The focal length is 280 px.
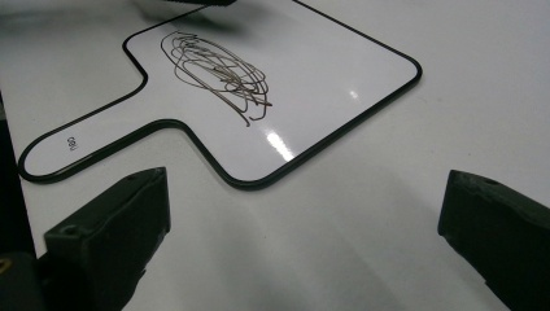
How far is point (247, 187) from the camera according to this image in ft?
0.501

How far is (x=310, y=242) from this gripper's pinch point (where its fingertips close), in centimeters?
4.2

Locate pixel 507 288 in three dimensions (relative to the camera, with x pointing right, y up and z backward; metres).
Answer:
(0.057, -0.033, -0.069)

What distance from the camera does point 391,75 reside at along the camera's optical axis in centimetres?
19.7

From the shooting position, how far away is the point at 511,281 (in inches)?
2.66

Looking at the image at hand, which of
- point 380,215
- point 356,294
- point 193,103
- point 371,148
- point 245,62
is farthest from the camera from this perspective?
point 245,62

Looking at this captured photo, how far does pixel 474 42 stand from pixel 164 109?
240 millimetres

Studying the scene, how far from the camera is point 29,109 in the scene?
0.207 metres

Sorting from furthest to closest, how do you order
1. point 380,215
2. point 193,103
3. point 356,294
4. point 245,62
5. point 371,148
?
1. point 245,62
2. point 193,103
3. point 371,148
4. point 380,215
5. point 356,294

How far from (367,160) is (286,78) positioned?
0.277ft

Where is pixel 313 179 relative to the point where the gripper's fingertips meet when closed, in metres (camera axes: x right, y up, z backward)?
(0.012, -0.007, -0.043)

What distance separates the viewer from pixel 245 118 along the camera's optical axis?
0.593 ft

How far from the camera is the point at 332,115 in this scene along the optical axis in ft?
0.582

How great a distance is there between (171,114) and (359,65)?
0.138m

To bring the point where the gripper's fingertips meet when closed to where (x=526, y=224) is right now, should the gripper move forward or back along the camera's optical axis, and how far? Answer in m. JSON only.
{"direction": "back", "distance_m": 0.050}

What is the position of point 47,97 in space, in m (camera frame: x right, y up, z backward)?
(-0.174, 0.044, -0.214)

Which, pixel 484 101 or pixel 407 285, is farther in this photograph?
pixel 484 101

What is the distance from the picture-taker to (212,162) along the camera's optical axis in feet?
0.531

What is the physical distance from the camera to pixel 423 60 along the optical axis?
21.0cm

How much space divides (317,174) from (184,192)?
0.074 meters

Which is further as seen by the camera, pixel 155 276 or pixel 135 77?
pixel 135 77

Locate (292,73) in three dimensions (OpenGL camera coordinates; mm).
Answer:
(13, 60, -206)

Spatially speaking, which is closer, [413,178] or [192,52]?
[413,178]

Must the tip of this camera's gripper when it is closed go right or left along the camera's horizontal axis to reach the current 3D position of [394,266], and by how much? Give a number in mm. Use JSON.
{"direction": "right", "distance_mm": 45}

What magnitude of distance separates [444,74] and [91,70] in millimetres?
274

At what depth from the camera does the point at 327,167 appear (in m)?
0.159

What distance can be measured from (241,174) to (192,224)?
0.120ft
